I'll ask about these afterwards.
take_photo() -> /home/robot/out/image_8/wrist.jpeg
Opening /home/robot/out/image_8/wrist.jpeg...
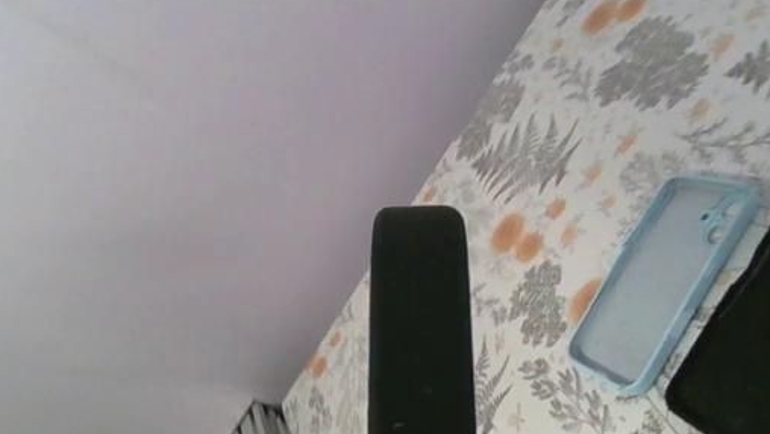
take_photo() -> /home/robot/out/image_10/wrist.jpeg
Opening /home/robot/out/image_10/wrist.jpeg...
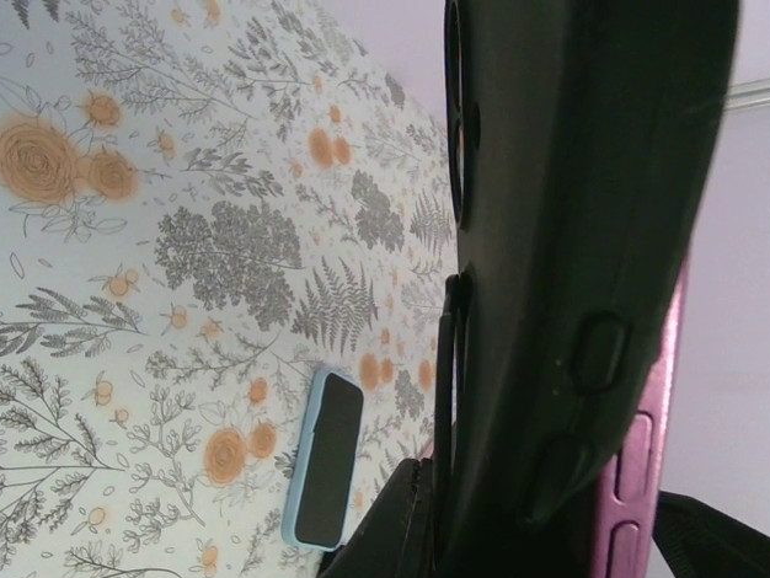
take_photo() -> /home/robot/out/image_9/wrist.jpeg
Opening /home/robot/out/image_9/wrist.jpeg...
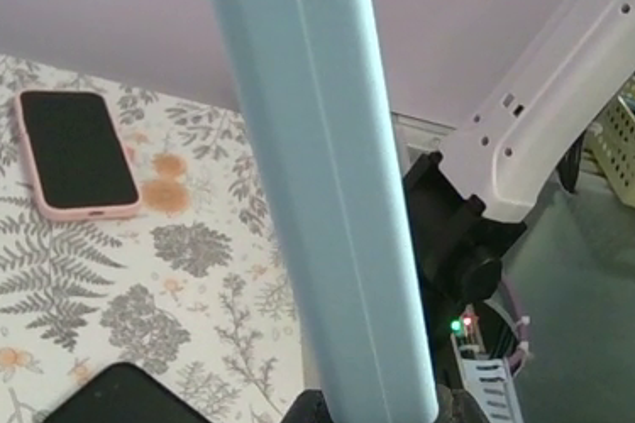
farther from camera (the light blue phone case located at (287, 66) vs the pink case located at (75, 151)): The pink case
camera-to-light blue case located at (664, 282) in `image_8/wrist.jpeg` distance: 17 inches
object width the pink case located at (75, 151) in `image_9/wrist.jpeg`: 3 inches
